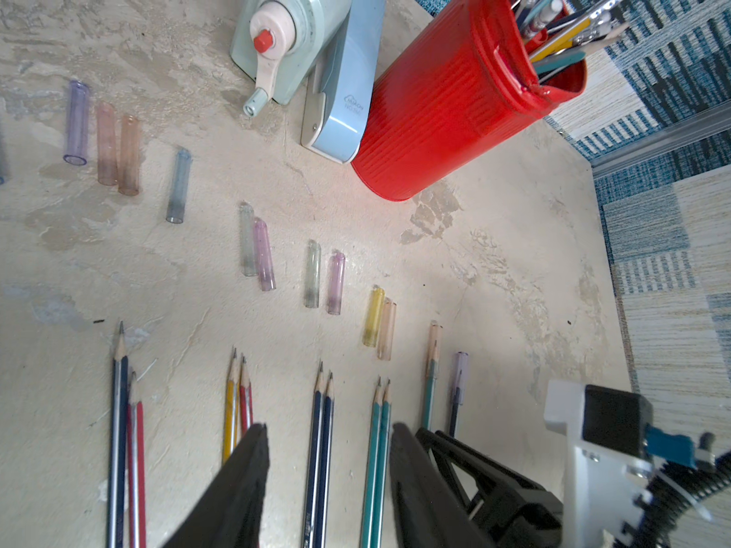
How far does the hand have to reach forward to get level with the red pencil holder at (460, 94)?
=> 16.6 centimetres
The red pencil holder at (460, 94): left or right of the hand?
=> right
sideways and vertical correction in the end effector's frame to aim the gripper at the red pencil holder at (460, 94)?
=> right by 8.5 centimetres, up by 9.2 centimetres
